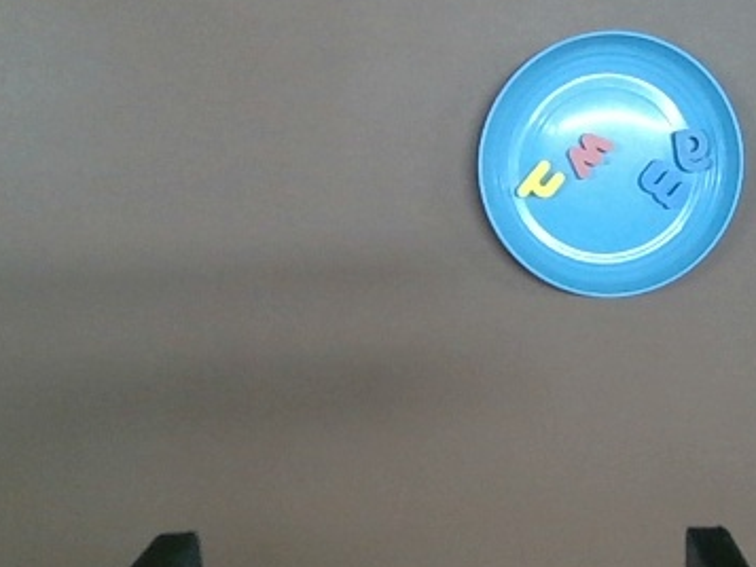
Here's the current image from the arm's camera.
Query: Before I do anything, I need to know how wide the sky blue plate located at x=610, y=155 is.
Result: 7.7in
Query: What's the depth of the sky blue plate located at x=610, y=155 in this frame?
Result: 24.6in
